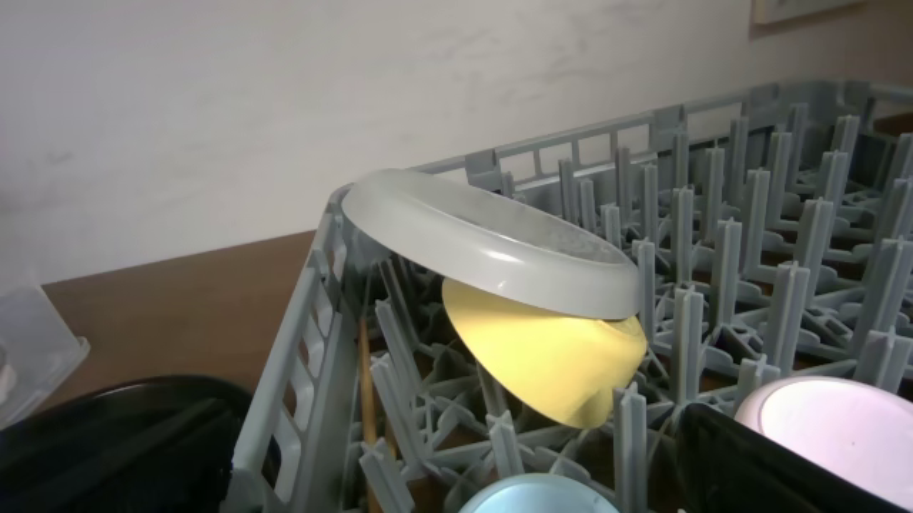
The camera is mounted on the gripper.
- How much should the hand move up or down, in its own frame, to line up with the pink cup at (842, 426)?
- The up/down offset of the pink cup at (842, 426) from the tool axis, in the gripper frame, is 3.4 cm down.
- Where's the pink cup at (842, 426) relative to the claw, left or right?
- Horizontally, the pink cup at (842, 426) is offset from the gripper to the right.
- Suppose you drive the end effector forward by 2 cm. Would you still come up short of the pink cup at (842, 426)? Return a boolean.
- True
